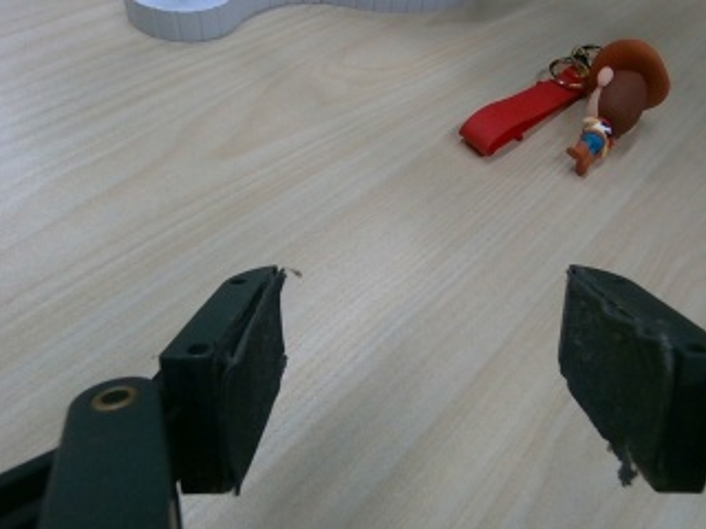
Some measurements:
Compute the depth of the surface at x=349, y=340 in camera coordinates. 6.3 inches
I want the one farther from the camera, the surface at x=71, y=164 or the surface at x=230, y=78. The surface at x=230, y=78
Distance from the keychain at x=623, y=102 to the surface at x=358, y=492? 8.1 inches
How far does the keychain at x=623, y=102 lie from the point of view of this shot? 8.5 inches
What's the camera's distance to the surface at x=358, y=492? 5.3 inches
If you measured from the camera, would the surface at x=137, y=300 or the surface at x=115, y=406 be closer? The surface at x=115, y=406
